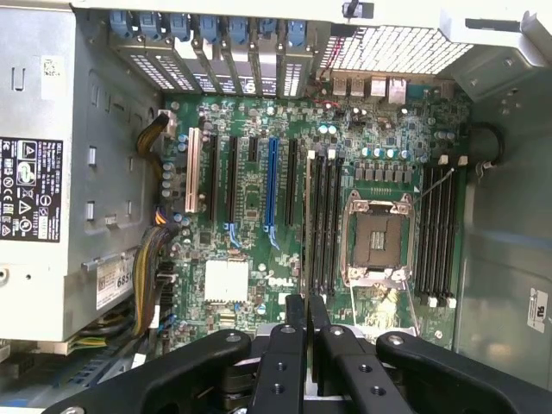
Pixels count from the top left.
Operator: Along the viewing direction, how far away is the surface at (21, 394)? Roughly is fine.
Robot: 24 cm.
Operator: Along the viewing direction, how far away is the surface at (404, 300)? Roughly is fine.
Robot: 36 cm.
Operator: Along the viewing direction, how far away is the surface at (439, 17)? Roughly is fine.
Robot: 21 cm.
Operator: Along the viewing direction, how far away is the surface at (479, 254)? Roughly is fine.
Robot: 34 cm.
Operator: Along the viewing direction, how far away is the surface at (215, 329)? Roughly is fine.
Robot: 36 cm.
Operator: Along the viewing direction, how far away is the surface at (486, 351)? Roughly is fine.
Robot: 32 cm.
Operator: From this vantage point, how far off is the surface at (496, 181)? Roughly is fine.
Robot: 32 cm.
Operator: The surface at (439, 17) is how far from the surface at (215, 329)? Roughly is fine.
Robot: 33 cm.
